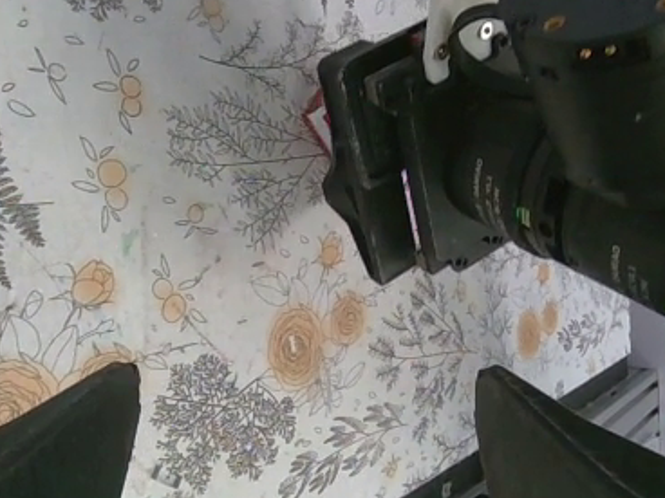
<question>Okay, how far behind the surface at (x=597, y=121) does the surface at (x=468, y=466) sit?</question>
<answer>32.5 centimeters.</answer>
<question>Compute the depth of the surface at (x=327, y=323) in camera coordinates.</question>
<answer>Its depth is about 36.8 centimeters.</answer>
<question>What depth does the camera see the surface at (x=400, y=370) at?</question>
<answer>Looks like 41.5 centimeters.</answer>
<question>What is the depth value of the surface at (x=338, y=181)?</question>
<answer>Somewhere near 31.8 centimeters.</answer>
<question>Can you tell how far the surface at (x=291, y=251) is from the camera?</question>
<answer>About 34.9 centimeters from the camera.</answer>
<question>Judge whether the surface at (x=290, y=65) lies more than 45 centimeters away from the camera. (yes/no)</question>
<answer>No.</answer>
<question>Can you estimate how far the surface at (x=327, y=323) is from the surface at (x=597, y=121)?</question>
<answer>Roughly 22.9 centimeters in a straight line.</answer>
